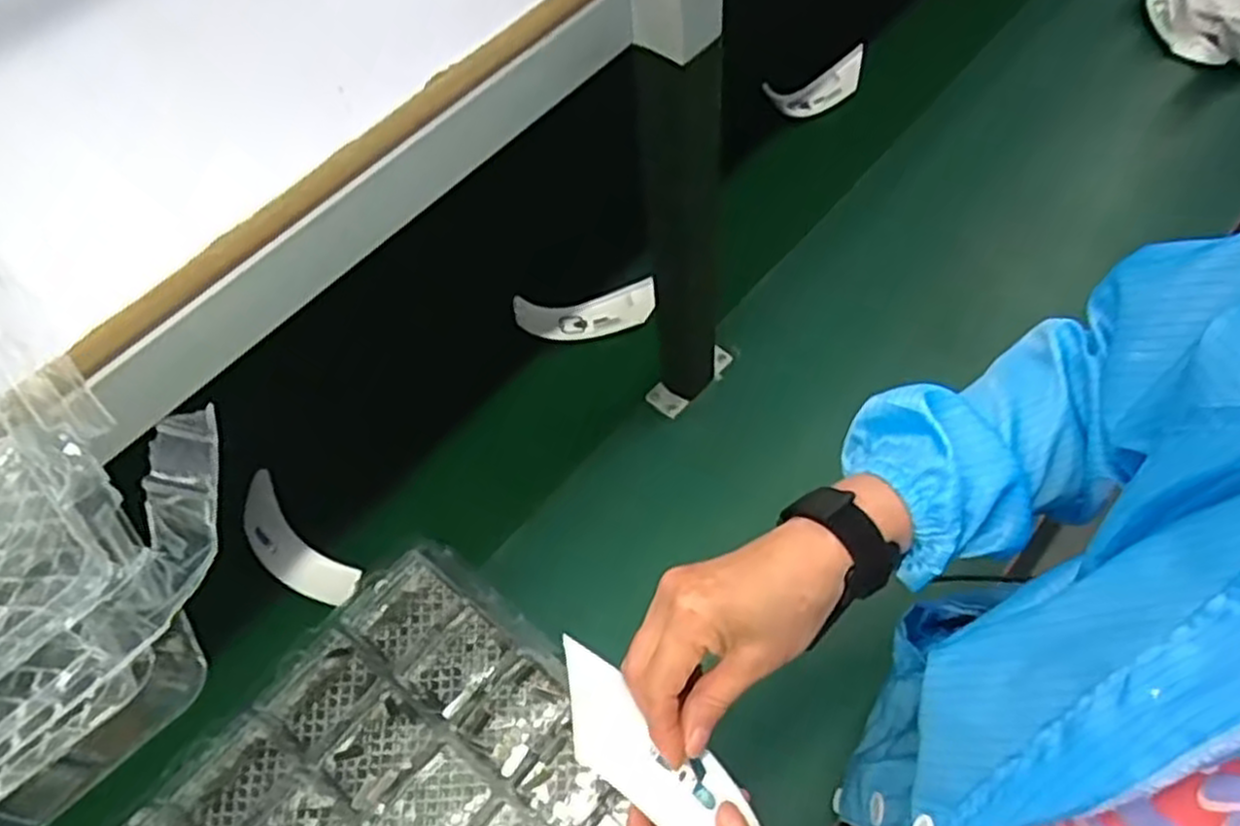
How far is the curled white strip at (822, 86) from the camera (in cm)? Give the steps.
Opposite edges: (761, 90), (864, 48)
Physical size ≈ 14.5 cm
Apparent size = √((864 − 761)² + (90 − 48)²) = 111 px
Focal length ≈ 770 px
Depth = focal length × physical size / apparent size = 770 × 14.5 / 111 = 100.6 cm
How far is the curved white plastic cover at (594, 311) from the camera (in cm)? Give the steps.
Opposite edges: (516, 323), (655, 303)
Physical size ≈ 15.8 cm
Apparent size = √((655 − 516)² + (323 − 303)²) = 140 px
Depth = focal length × physical size / apparent size = 770 × 15.8 / 140 = 86.9 cm
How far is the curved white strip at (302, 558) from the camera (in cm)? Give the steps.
Opposite edges: (248, 487), (351, 597)
Physical size ≈ 14.4 cm
Apparent size = √((351 − 248)² + (597 − 487)²) = 151 px
Depth = focal length × physical size / apparent size = 770 × 14.4 / 151 = 73.4 cm
